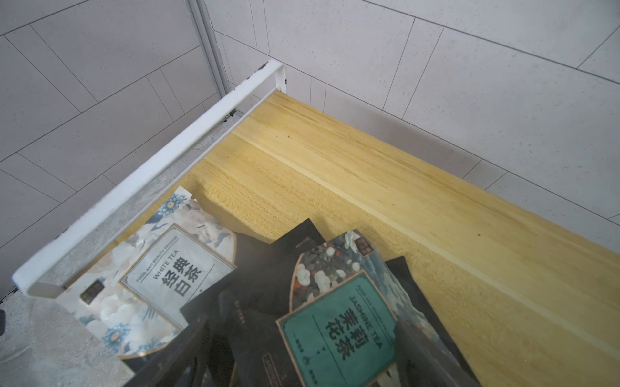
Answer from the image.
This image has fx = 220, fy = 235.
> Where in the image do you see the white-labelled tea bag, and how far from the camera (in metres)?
(168, 272), 0.117 m
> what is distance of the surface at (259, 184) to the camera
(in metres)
0.150
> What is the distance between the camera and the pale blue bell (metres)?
Not found
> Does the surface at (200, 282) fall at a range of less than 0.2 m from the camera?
Yep
